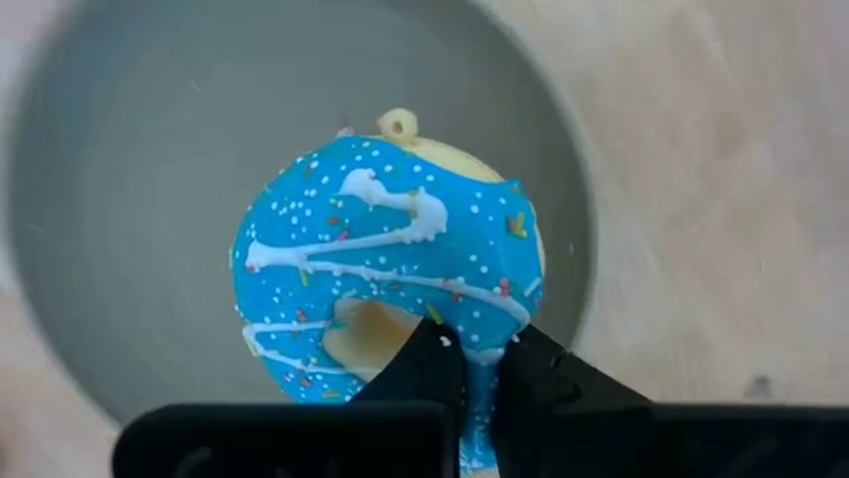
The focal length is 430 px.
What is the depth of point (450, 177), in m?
0.081
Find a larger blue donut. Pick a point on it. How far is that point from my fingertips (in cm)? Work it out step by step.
Where the fingertips would meet: at (469, 313), depth ≈ 10.9 cm
Larger blue donut: at (385, 266), depth ≈ 8.6 cm
Ahead = object depth - fingertip depth = 8.6 - 10.9 = -2.3 cm
Right of the fingertips ≈ -1.9 cm
Down from the fingertips ≈ -1.3 cm
Total distance = sqrt(ahead^2 + right^2 + down^2) = sqrt((-2.3)^2 + (-1.9)^2 + (-1.3)^2) = 3.3 cm
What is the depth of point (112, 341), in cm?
16.8
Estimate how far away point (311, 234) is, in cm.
8.8
